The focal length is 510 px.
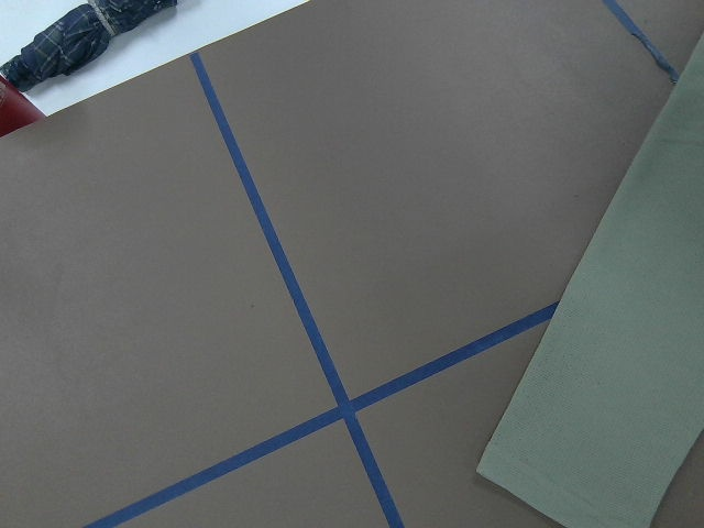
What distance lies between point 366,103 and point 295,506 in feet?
1.184

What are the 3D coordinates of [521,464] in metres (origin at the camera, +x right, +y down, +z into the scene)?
(0.127, 0.148, 0.383)

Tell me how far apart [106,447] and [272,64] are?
387mm

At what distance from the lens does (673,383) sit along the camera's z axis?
39.0 cm

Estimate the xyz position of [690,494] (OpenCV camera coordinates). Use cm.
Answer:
(24.4, 16.5, 36.7)

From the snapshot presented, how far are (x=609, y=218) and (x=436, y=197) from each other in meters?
0.147

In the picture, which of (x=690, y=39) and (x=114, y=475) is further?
(x=690, y=39)

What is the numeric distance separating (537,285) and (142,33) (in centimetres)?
59.4

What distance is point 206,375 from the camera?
0.427 metres

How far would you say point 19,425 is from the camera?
43.0 cm

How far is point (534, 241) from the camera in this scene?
1.430ft

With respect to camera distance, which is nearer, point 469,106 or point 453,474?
point 453,474

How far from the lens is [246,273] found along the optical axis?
45.2 cm

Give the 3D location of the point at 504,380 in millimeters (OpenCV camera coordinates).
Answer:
(120, 89, 403)

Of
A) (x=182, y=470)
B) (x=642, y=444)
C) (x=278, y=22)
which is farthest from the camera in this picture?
(x=278, y=22)

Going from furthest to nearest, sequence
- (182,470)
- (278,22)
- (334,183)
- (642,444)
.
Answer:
(278,22)
(334,183)
(182,470)
(642,444)

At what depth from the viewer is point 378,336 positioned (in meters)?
0.424

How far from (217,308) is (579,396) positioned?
11.94 inches

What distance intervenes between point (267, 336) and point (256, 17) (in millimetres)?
451

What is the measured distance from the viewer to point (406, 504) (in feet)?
1.256

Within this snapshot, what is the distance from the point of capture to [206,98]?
20.30 inches

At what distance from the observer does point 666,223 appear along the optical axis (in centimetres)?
42.9

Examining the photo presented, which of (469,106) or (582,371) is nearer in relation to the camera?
(582,371)
